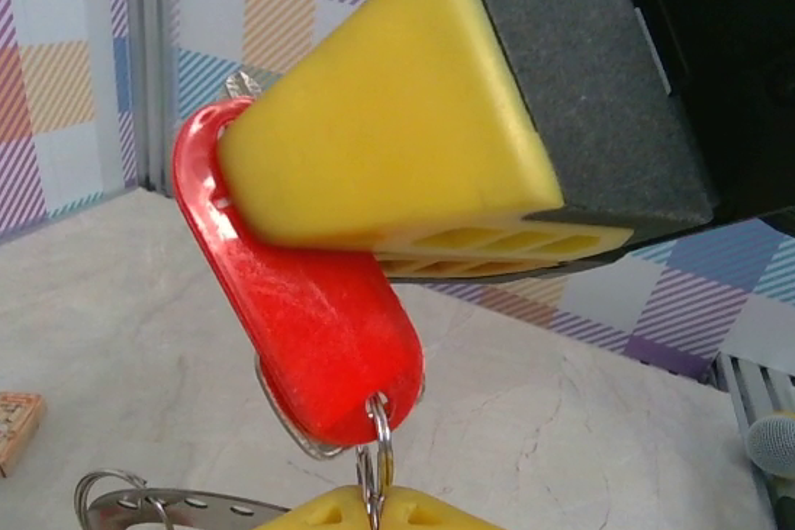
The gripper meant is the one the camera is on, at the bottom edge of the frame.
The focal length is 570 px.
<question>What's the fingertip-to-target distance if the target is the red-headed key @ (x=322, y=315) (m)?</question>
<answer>roughly 0.040 metres</answer>
